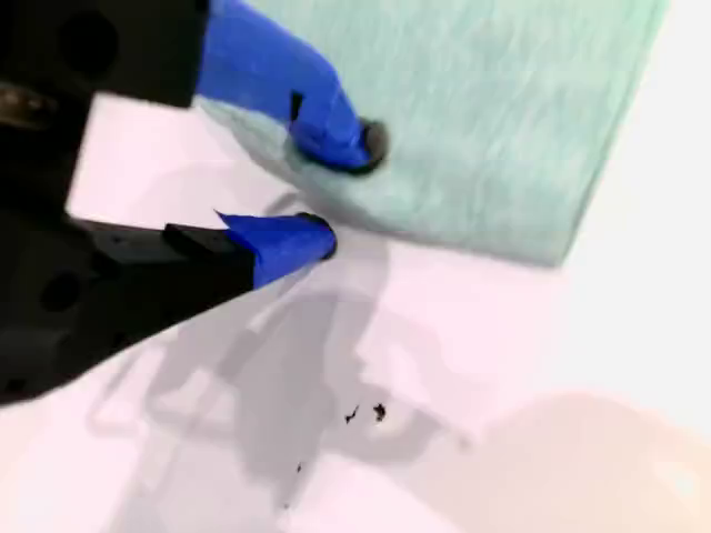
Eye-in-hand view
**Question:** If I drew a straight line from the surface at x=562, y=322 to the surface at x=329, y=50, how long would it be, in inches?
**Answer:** About 2.9 inches, straight-line.

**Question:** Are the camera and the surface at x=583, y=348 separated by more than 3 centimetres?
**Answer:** yes

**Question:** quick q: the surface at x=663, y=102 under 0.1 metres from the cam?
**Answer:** yes

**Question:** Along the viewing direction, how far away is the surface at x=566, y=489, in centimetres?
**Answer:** Approximately 6.7 centimetres.

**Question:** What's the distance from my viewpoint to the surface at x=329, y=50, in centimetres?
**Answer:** The camera is 9.7 centimetres from the surface at x=329, y=50.

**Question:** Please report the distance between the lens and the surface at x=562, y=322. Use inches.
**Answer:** It's about 2.8 inches away.

